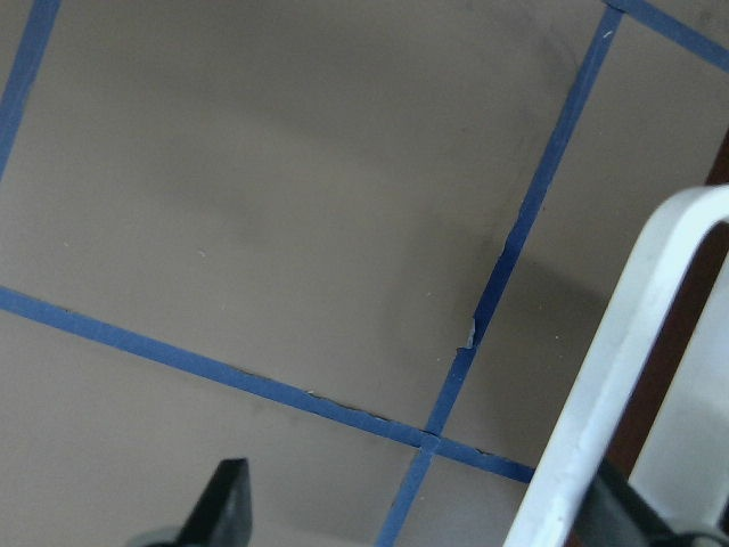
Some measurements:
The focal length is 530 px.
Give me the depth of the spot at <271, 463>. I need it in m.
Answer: ~0.273 m
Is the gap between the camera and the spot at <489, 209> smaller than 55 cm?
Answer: yes
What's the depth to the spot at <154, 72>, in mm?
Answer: ~236 mm
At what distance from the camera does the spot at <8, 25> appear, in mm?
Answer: ~225 mm
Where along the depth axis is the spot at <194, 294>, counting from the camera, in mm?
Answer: ~254 mm
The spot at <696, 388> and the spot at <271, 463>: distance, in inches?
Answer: ~7.8 in
